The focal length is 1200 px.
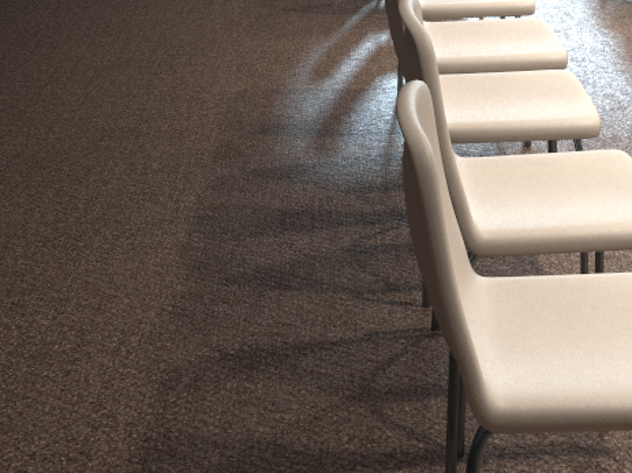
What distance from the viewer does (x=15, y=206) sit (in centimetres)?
387

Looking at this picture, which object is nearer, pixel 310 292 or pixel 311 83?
pixel 310 292

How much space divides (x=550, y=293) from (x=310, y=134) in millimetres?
2204

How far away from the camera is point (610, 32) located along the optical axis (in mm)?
5258

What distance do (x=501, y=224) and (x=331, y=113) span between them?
2.09 meters

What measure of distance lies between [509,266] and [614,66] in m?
1.84

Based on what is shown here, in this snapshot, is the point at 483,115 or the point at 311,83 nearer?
the point at 483,115

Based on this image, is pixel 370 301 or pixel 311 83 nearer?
pixel 370 301

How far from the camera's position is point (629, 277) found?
7.25 ft

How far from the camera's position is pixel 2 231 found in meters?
3.71

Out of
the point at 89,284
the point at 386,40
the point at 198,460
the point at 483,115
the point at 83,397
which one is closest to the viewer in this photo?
the point at 198,460

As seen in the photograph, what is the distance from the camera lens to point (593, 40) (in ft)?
16.9

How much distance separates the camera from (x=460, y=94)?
3225mm

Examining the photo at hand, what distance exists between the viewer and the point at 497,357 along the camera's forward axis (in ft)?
6.66

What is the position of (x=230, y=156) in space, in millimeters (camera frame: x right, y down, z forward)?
(-291, -278, 4149)

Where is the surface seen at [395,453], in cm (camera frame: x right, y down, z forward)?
(17, 44, 259)

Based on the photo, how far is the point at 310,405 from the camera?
9.10 ft

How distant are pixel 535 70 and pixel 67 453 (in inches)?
65.9

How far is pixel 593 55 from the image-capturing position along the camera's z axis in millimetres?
4958

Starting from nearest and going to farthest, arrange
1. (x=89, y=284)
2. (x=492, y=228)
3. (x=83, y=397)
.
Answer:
(x=492, y=228)
(x=83, y=397)
(x=89, y=284)

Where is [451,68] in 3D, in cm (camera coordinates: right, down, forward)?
(39, -49, 346)

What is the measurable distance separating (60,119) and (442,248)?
3053mm

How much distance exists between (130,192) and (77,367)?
3.36 ft
